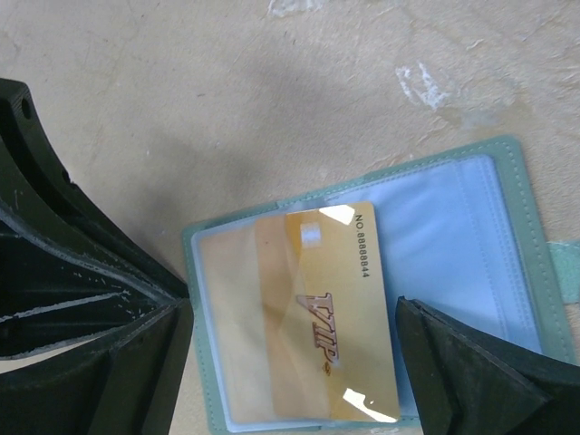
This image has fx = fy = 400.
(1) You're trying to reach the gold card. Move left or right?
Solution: right
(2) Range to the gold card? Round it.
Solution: roughly 7 inches
